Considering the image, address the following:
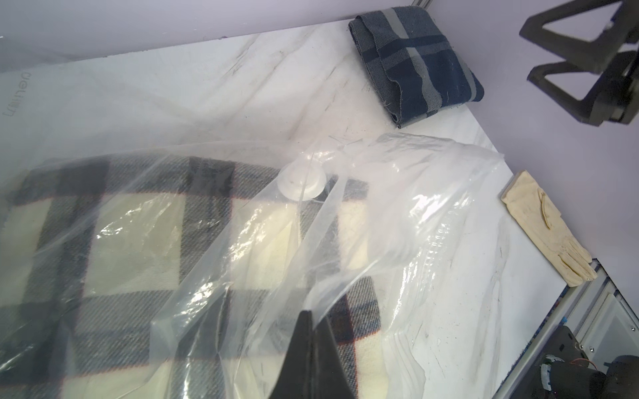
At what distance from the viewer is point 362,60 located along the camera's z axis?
48.7 centimetres

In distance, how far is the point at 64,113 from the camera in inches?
11.40

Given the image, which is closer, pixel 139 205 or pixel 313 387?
pixel 313 387

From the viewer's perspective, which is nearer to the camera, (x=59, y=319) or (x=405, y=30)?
(x=59, y=319)

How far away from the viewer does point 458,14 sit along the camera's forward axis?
1.971 feet

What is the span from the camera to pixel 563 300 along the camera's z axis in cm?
45.1

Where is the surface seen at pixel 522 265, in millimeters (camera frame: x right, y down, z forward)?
(414, 131, 447)

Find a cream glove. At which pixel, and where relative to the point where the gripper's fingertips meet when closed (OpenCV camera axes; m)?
(546, 228), offset (0.511, 0.016, 0.399)

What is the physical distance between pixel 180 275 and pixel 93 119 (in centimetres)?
25.9

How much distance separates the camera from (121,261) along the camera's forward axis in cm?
19.1

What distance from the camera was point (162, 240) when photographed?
0.204 metres

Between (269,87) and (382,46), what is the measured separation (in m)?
0.249

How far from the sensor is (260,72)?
39.6cm

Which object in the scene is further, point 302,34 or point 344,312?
point 302,34

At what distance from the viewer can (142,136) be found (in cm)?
30.9

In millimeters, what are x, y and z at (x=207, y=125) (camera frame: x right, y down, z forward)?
(-165, -101, 341)

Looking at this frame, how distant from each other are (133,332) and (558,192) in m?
0.819

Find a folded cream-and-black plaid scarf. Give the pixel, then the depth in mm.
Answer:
(120, 241), 195 mm

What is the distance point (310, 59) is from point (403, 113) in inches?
8.15
